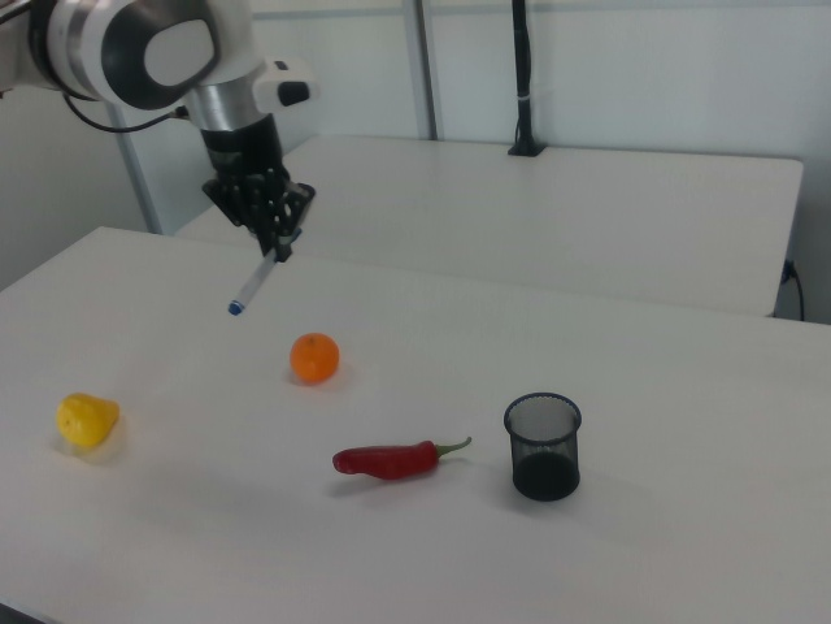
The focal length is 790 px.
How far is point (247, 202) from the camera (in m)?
0.849
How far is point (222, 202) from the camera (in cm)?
86.8
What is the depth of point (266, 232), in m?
0.891
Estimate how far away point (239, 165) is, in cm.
78.8
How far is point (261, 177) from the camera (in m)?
0.819
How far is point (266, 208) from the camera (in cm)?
83.8
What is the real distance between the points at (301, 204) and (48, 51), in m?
0.269
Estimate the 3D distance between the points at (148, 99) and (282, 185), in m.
0.188
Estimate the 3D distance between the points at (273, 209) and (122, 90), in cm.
24.0
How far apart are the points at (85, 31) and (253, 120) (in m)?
0.174
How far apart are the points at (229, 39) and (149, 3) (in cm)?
8.6
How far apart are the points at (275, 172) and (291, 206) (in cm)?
3.9
